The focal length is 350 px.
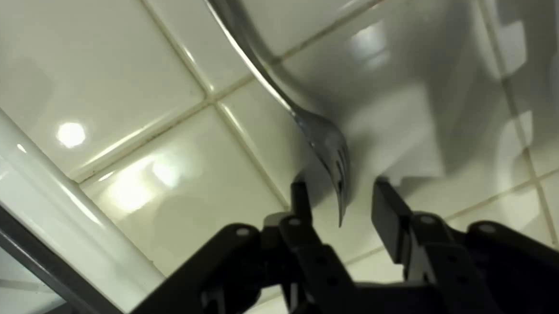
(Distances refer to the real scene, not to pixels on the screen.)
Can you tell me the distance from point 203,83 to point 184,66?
10 millimetres

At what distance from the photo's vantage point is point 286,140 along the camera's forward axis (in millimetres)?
168

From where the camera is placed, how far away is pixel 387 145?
0.166 metres

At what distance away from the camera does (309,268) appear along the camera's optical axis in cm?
9.2

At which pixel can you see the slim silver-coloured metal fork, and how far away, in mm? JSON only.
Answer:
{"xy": [289, 105], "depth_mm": 157}

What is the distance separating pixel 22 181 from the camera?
17.6 centimetres

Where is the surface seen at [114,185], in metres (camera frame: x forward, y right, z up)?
(0.177, -0.083, -0.014)

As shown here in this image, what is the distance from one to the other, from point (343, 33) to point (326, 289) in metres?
0.105

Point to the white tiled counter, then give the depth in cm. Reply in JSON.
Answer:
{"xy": [89, 50], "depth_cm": 14.9}

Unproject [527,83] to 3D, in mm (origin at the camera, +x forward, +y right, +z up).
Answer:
(153, 107, 32)

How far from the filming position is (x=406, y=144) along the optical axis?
0.166 metres

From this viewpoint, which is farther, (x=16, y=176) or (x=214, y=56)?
(x=16, y=176)

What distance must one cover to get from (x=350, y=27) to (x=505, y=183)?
11.0cm

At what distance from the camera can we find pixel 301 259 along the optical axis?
9.6 cm

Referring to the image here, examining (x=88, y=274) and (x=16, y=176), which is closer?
(x=16, y=176)

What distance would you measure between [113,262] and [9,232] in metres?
0.054

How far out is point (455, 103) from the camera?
15.7cm

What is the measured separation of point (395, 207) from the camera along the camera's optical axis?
0.144 meters

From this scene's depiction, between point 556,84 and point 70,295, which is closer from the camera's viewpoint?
point 556,84
